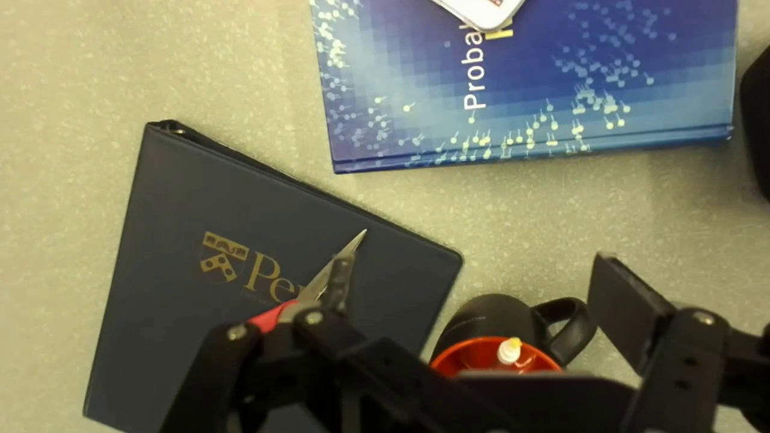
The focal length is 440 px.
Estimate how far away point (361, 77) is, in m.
0.28
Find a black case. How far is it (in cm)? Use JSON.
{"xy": [233, 230], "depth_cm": 34.0}
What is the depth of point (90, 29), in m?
0.36
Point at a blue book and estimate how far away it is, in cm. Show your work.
Pixel: (603, 74)
Edge pixels: (322, 86), (733, 86)
Apparent span = 733 − 322 = 411 px
True span ≈ 23.5 cm
Distance = focal length × true span ÷ apparent span = 440 × 23.5 ÷ 411 = 25.2 cm
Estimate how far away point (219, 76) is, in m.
0.34
